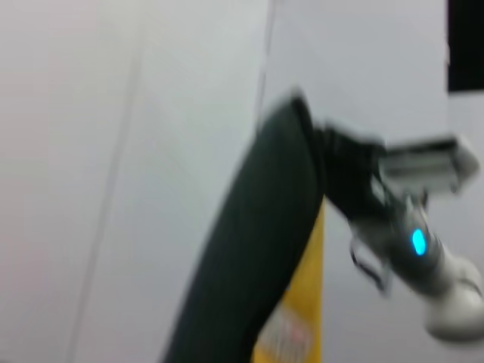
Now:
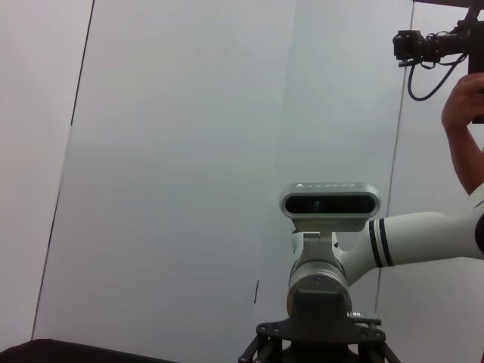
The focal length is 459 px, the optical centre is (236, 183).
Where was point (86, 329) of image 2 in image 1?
out of view
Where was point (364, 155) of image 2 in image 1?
out of view
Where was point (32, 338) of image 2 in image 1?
out of view
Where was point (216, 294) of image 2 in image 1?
out of view
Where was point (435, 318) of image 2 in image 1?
out of view
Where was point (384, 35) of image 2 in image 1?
out of view
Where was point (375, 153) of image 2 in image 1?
out of view
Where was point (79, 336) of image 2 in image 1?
out of view
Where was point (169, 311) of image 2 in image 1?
out of view
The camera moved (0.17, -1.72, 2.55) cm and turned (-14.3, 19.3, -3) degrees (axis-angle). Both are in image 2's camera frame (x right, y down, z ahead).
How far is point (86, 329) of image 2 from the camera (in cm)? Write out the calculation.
In image 1: out of view, so can't triangulate
Depth by eye: about 85.1 cm
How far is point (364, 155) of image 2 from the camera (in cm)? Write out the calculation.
In image 1: out of view, so can't triangulate
Depth by eye: about 135.0 cm
